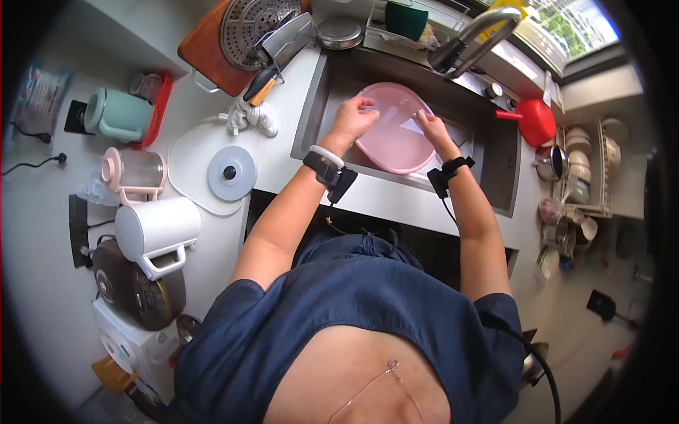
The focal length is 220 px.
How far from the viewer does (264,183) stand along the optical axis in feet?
1.801

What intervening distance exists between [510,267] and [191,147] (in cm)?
118.2

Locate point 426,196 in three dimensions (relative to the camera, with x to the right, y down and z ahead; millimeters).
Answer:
(252, -24, 536)

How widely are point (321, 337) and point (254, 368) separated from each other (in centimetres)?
7.0

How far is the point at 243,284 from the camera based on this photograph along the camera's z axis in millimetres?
232

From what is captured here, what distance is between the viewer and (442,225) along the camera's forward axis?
541 millimetres

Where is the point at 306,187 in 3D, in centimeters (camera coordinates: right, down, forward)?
(-3.9, -2.9, 34.0)

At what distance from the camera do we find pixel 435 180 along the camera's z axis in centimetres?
43.8

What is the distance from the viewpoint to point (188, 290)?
1.814ft

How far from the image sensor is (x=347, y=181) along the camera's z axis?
0.394 meters

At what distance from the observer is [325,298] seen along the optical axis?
0.218m

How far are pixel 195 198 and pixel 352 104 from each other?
0.503 metres

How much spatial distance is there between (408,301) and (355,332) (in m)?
0.073

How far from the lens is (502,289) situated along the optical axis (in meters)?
0.218

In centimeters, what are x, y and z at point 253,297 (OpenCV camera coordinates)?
(-8.4, 10.0, 21.1)

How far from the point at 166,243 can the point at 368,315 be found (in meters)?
0.696

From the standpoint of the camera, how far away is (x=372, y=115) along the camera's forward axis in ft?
1.232

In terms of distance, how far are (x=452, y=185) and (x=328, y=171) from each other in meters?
0.254
